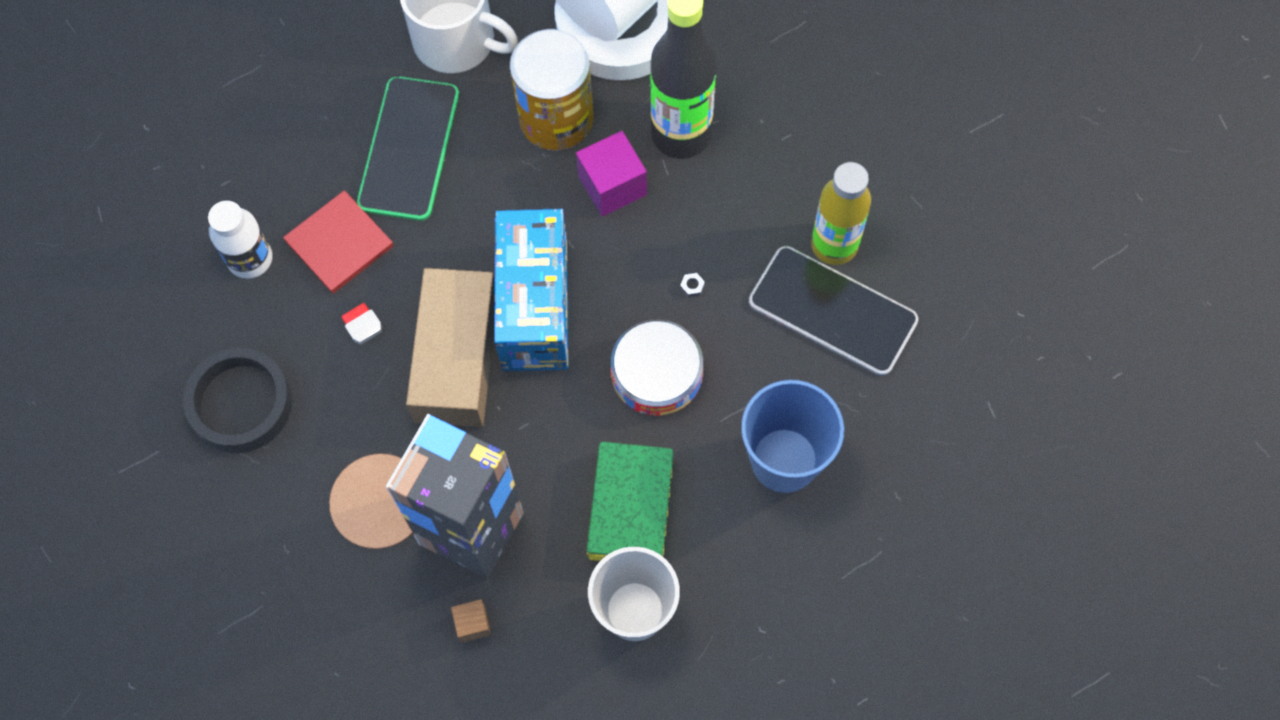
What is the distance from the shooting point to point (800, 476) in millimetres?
1350

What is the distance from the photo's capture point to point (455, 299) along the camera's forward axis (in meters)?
1.46

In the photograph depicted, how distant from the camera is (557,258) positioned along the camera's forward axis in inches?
56.85

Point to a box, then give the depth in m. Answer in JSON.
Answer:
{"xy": [452, 347], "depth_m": 1.440}

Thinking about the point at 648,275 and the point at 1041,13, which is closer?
the point at 648,275

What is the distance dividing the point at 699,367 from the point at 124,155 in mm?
616

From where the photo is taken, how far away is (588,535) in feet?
4.69

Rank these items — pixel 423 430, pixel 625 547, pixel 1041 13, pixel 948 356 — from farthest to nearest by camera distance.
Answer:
pixel 1041 13, pixel 948 356, pixel 625 547, pixel 423 430

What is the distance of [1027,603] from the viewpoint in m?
1.41

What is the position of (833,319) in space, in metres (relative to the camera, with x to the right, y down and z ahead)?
(0.182, -0.038, 1.493)

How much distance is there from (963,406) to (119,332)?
799 millimetres

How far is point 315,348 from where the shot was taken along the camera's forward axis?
1.50 metres

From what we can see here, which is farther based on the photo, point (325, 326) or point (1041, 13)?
point (1041, 13)

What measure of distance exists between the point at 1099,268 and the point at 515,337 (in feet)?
1.85

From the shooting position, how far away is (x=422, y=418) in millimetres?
1456

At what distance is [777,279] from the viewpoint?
150.8 cm

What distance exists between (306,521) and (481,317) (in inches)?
9.60

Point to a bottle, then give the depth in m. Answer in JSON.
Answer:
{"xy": [682, 83], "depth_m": 1.432}

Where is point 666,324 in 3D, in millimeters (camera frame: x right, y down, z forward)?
(24, -33, 1464)
